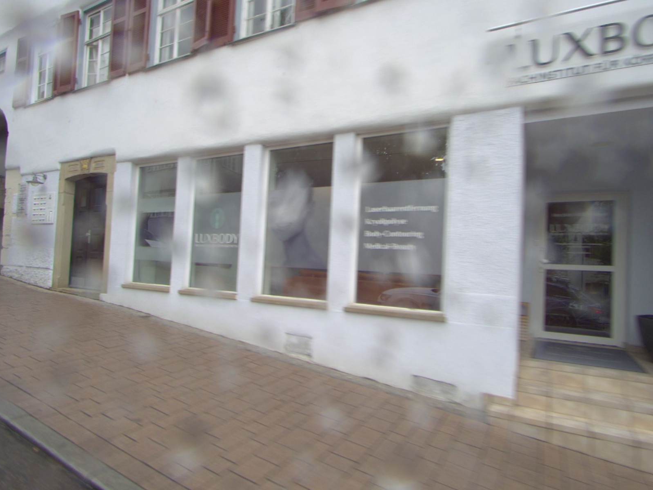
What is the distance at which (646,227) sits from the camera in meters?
5.16

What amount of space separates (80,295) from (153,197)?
2243mm

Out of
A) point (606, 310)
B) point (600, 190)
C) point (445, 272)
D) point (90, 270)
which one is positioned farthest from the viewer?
point (606, 310)

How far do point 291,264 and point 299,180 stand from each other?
3.15m

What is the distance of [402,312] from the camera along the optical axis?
4462 millimetres

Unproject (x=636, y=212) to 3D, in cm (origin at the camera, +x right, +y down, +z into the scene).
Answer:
(391, -40, 520)

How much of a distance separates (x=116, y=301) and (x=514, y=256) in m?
6.29

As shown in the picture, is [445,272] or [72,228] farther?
[72,228]

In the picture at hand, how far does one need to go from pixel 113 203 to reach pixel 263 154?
10.9 feet

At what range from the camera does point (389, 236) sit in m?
4.74

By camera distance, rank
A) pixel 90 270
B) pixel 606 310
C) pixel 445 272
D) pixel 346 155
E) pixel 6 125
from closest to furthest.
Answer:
pixel 445 272, pixel 346 155, pixel 90 270, pixel 606 310, pixel 6 125

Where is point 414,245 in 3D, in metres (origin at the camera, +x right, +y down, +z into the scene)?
(0.99, 0.01, 4.58)

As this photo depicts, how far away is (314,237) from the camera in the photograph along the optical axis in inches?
205

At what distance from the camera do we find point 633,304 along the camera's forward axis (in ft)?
16.9

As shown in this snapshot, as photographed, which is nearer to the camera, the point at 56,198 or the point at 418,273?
the point at 418,273

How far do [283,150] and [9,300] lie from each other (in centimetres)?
522

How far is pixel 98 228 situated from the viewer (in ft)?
24.7

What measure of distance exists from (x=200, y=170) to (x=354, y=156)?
9.25 feet

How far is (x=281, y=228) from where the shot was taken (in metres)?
5.50

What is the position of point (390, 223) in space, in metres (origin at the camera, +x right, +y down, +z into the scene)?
(0.74, -0.24, 4.72)

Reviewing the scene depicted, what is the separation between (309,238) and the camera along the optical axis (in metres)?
5.20

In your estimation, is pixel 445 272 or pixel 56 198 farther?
pixel 56 198

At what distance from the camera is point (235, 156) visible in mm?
5965
